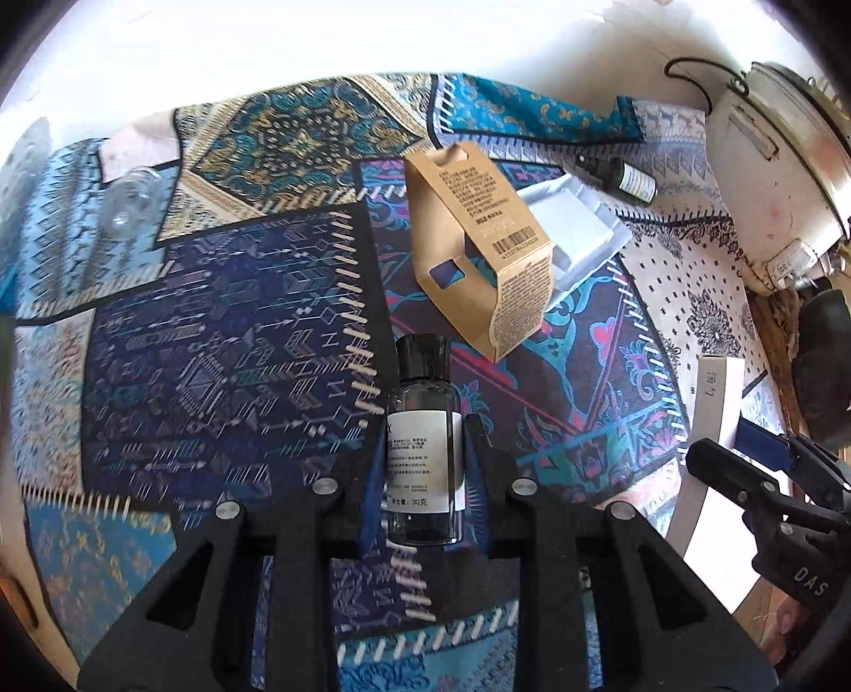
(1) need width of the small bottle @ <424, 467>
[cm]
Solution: 2.5 centimeters
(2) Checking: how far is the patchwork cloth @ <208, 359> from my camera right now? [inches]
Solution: Approximately 5.9 inches.
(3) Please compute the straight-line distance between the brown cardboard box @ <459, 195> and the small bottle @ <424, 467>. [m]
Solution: Approximately 0.107 meters.
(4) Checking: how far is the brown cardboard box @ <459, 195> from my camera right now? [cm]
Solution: That's 12.8 centimeters.
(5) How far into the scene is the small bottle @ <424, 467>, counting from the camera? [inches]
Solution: I'd say 3.9 inches.
